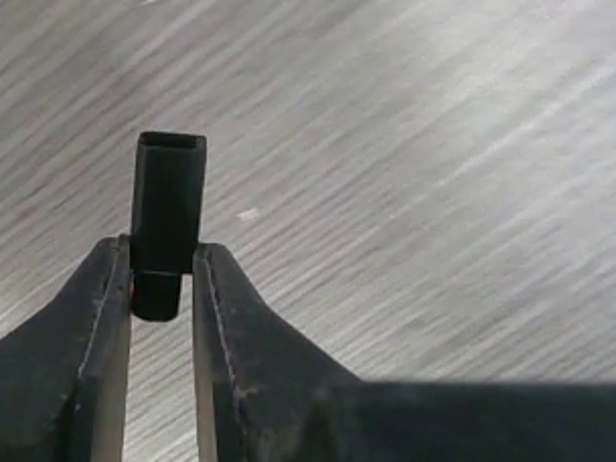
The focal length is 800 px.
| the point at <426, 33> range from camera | 0.178 metres |
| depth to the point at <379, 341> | 0.200 metres |
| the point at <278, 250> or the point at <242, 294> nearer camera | the point at <242, 294> |
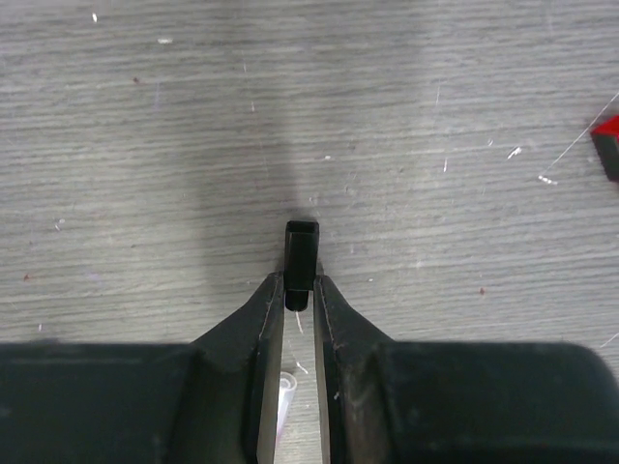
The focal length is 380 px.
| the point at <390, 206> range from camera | 0.143 metres |
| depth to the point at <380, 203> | 0.143 metres |
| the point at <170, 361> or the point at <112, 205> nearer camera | the point at <170, 361> |
